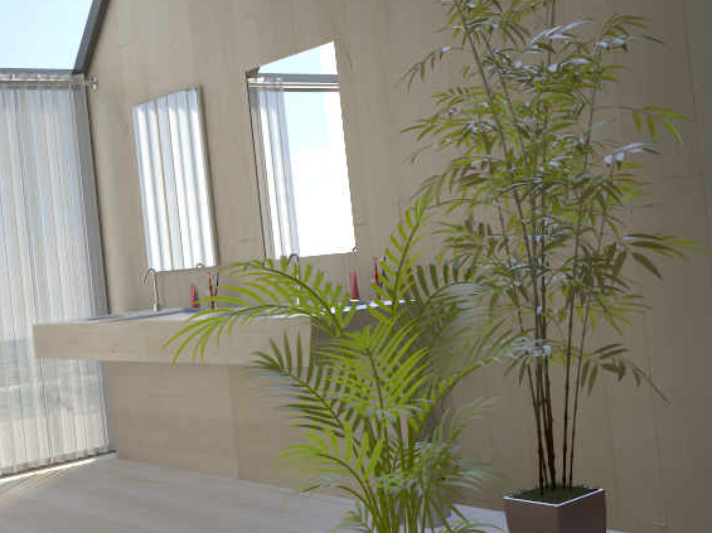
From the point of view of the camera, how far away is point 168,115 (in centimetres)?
555

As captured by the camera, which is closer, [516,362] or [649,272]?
[516,362]

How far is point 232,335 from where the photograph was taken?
433 cm

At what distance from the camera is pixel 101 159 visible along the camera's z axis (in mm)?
6195

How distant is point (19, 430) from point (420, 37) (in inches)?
122

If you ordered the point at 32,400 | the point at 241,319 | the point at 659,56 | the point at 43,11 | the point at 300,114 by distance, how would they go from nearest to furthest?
1. the point at 659,56
2. the point at 241,319
3. the point at 300,114
4. the point at 32,400
5. the point at 43,11

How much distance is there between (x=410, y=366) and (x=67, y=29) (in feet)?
47.5

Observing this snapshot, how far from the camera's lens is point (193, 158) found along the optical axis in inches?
213

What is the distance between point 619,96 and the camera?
137 inches

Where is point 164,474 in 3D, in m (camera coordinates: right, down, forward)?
(-0.93, 1.01, 5.46)

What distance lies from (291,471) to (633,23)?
265cm

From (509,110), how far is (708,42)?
2.00 feet

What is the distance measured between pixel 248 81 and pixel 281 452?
166 centimetres

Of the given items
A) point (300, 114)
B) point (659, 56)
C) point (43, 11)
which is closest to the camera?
point (659, 56)

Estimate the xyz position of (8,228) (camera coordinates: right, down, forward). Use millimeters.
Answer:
(-1825, -200, 5856)

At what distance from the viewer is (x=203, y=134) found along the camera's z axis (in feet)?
17.5

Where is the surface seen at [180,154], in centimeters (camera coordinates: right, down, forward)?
(-86, -55, 549)

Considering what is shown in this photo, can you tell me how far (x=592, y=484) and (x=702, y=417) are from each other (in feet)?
1.67

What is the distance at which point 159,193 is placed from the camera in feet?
18.7

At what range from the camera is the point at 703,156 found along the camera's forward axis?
3.26m

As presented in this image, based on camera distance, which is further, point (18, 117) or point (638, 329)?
point (18, 117)

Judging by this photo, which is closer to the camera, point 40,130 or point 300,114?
point 300,114

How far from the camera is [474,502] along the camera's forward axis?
4.15 metres
